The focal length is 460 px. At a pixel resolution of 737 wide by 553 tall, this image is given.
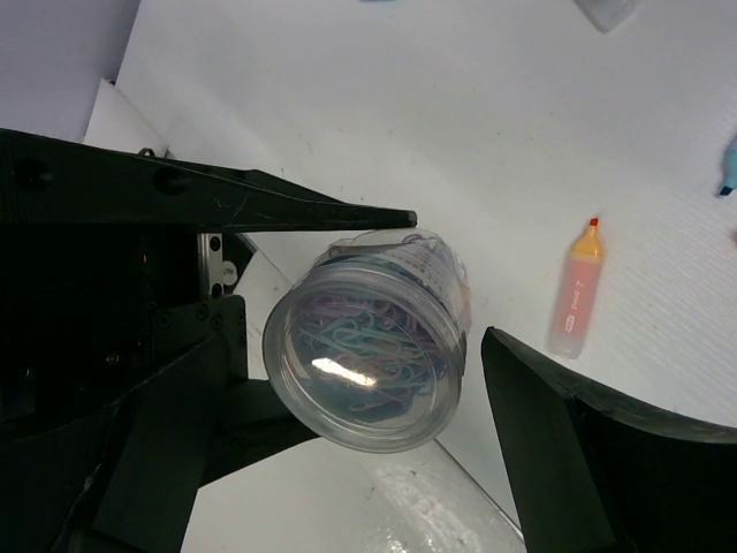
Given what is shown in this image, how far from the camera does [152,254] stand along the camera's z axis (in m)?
0.159

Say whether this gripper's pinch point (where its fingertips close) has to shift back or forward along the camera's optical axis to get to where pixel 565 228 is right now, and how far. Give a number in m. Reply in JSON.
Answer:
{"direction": "forward", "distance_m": 0.187}

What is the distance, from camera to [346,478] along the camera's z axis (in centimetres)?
47.6

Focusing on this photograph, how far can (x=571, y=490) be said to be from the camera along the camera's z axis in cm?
8.3

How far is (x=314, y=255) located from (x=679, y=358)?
32.3 cm

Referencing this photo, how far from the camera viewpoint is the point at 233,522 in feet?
1.926

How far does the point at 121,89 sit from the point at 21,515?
0.708m

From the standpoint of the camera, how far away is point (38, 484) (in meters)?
0.064

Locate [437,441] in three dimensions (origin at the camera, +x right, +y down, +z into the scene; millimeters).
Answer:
(60, 147, 414)

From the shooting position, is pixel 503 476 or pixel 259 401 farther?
pixel 503 476

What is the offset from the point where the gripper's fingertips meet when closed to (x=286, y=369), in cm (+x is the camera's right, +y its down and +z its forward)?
(-2.1, 0.9, -0.7)

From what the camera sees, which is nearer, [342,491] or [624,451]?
[624,451]

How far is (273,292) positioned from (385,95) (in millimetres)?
236

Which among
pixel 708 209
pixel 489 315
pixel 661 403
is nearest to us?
pixel 708 209

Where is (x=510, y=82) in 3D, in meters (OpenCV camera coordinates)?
(0.107, -0.151, 0.347)

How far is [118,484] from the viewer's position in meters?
0.083

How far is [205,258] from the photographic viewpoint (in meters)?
0.190

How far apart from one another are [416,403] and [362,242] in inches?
2.06

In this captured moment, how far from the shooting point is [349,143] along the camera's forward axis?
432 mm

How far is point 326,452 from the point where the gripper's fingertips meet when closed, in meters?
0.379

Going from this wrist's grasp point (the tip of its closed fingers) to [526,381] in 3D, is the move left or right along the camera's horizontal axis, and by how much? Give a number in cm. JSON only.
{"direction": "right", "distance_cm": 4.1}

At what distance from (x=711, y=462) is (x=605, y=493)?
0.086 ft

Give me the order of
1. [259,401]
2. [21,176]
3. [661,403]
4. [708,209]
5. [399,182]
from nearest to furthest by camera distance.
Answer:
[21,176] → [259,401] → [708,209] → [661,403] → [399,182]

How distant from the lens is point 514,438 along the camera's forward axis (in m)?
0.116

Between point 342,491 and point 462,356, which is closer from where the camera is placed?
point 462,356

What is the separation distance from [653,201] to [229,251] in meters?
0.424

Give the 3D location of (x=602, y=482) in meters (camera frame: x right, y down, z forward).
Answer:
(0.037, 0.032, 0.072)
